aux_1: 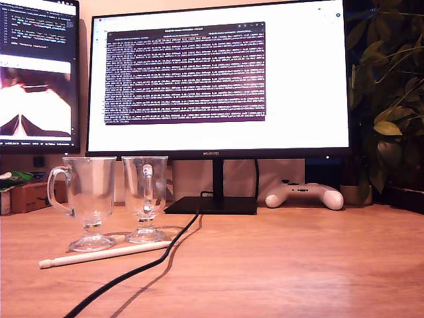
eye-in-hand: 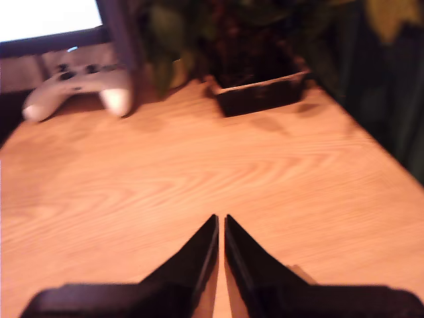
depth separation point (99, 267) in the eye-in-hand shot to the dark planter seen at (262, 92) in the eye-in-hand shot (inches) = 5.1
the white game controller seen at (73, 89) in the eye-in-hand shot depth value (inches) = 17.3
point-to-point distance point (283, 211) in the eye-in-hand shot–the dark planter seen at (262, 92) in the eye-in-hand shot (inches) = 6.7
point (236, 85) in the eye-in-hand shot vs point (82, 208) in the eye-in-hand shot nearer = point (82, 208) in the eye-in-hand shot
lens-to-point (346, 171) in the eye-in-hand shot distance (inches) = 11.7
